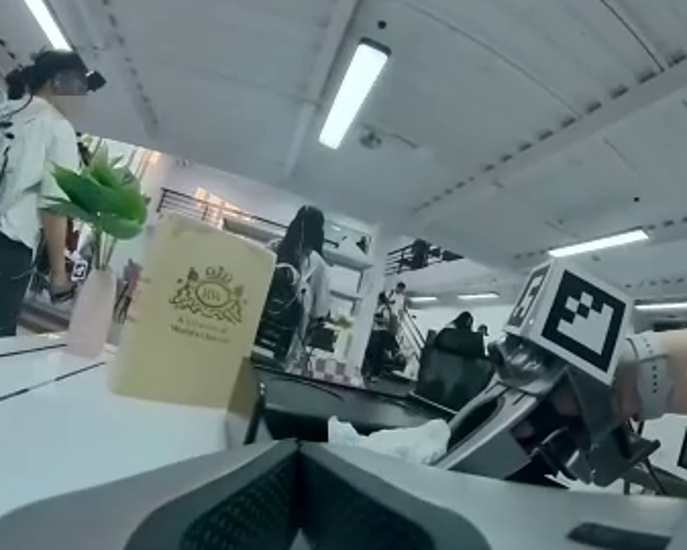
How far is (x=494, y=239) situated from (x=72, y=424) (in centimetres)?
510.3

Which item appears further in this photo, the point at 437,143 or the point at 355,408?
the point at 437,143

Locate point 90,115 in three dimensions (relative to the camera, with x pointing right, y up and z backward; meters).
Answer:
(-3.470, 2.294, -3.203)

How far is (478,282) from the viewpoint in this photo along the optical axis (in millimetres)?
4868

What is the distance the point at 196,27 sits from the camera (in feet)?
6.353

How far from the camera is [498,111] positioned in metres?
2.280

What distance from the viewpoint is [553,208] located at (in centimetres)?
334.6

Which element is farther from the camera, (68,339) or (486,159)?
(486,159)

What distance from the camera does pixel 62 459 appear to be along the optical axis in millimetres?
139

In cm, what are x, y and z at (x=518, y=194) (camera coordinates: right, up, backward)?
(202.6, 92.2, -330.5)

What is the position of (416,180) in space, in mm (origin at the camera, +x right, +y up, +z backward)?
(901, 1149, -3655)

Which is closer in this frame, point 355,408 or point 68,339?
point 355,408

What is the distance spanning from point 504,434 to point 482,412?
0.210 ft

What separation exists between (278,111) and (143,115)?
1794 mm

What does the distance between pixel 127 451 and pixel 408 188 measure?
402.9cm

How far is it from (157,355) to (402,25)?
2363 millimetres

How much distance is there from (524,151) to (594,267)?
3.057 m

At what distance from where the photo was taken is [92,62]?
7.181ft

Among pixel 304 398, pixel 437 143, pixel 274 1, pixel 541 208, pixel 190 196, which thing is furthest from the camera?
pixel 190 196

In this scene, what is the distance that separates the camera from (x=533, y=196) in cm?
324.6

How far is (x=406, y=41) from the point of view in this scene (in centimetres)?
187.3

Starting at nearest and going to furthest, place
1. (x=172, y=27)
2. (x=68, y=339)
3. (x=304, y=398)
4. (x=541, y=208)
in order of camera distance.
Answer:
(x=304, y=398), (x=68, y=339), (x=172, y=27), (x=541, y=208)

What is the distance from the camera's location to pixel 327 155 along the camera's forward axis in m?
3.577
